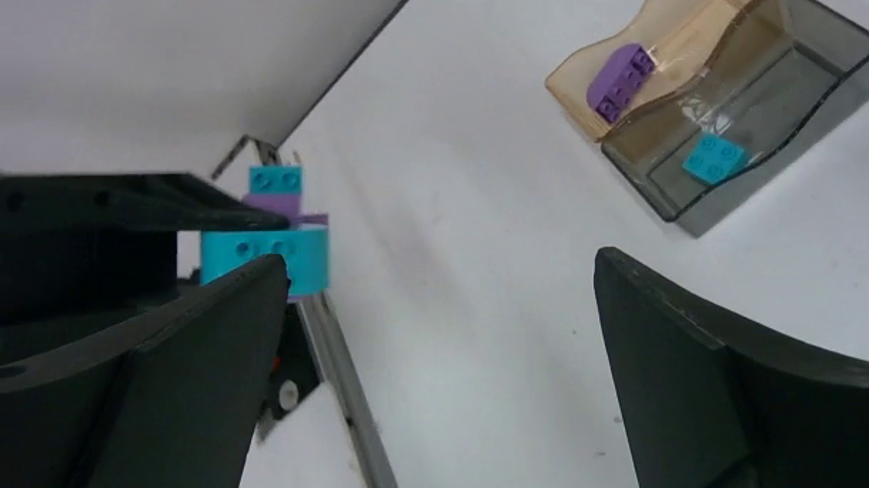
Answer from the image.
Printing this photo line by line beginning at the top, would the purple brick at (624, 80) start printing later than the teal brick at (714, 161)?
no
Were the photo reflected across its horizontal midline, where would the teal brick at (714, 161) end up, left or right?
right
Of right or left, which half of the picture contains the part of the grey box at (802, 70)?
right
If the grey box at (802, 70) were knocked straight sideways toward the farther of the photo's left and right edges, which edge would it head for, right or left?
left
Suppose the teal brick at (714, 161) were carried across to the other side of the gripper. Would the gripper then be to the right of it, as the camera sees it?
yes
